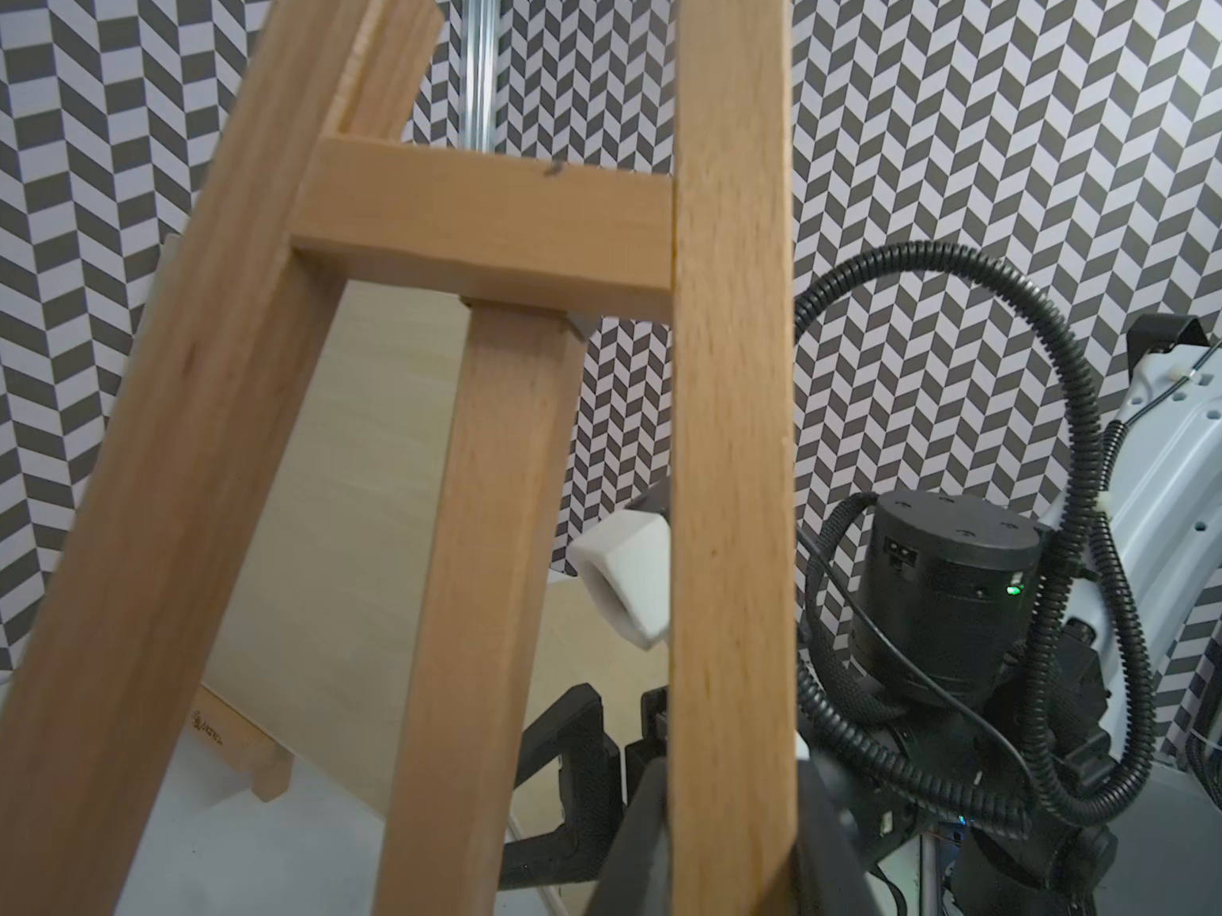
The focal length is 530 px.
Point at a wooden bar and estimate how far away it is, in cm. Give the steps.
Pixel: (731, 429)
Edges: (673, 441), (792, 441)
Apparent size = 792 − 673 = 119 px
Actual size ≈ 1.9 cm
Depth = focal length × actual size / apparent size = 530 × 1.9 / 119 = 8.5 cm
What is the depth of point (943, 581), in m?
0.194
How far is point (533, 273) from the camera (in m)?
0.091
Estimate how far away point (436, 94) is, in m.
0.691
